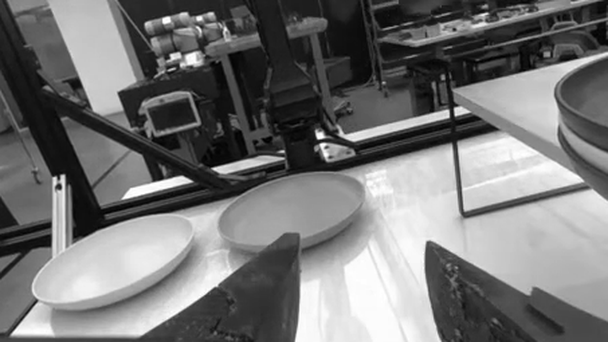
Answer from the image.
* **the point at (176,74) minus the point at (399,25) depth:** -112 centimeters
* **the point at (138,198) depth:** 76 centimeters
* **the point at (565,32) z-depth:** 265 centimeters
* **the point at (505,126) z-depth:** 33 centimeters
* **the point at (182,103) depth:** 251 centimeters
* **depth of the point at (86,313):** 48 centimeters
